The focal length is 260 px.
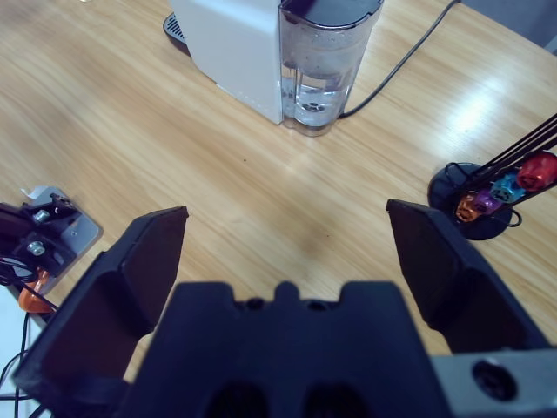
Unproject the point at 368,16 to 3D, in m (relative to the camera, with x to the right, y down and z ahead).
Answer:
(0.073, -0.181, 0.226)

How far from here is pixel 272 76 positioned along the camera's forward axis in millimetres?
301

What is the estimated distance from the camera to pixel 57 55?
0.431m

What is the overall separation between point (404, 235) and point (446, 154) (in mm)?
344

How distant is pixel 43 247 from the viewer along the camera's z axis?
30.3cm

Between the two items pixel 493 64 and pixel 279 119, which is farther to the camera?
pixel 493 64

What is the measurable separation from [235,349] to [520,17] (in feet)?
8.245

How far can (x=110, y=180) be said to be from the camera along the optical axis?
364 millimetres

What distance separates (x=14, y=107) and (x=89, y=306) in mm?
557

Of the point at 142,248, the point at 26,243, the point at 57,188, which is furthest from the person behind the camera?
the point at 57,188

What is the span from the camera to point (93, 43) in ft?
1.434

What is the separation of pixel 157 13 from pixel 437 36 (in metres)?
0.495

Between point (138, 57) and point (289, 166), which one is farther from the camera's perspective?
point (138, 57)

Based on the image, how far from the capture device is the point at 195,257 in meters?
0.334

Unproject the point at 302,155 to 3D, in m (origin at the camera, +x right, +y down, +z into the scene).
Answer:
(0.024, -0.096, 0.376)

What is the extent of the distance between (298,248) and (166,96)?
1.038 ft

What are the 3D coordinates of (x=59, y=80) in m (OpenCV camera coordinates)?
(-0.374, -0.233, 0.415)

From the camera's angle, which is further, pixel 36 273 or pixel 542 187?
pixel 36 273

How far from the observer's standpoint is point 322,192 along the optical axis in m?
0.360

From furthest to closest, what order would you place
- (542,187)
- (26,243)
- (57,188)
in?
(57,188) → (26,243) → (542,187)

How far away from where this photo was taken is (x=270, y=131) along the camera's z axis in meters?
0.387

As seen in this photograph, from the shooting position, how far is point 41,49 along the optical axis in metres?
0.437

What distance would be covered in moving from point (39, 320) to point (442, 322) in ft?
1.450
